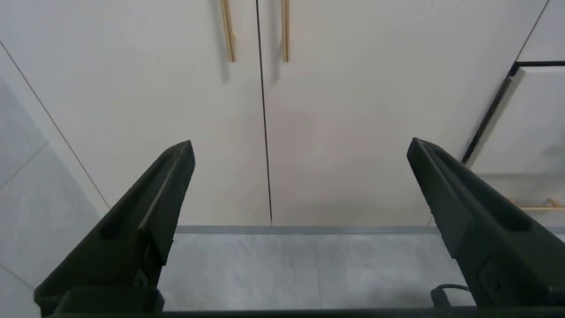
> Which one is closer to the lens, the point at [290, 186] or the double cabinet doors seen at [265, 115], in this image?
the double cabinet doors seen at [265, 115]
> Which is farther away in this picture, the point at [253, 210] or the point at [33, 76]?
the point at [253, 210]
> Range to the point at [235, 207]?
69.2 centimeters
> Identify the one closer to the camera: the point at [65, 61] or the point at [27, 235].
the point at [65, 61]
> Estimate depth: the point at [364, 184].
63.1 centimeters
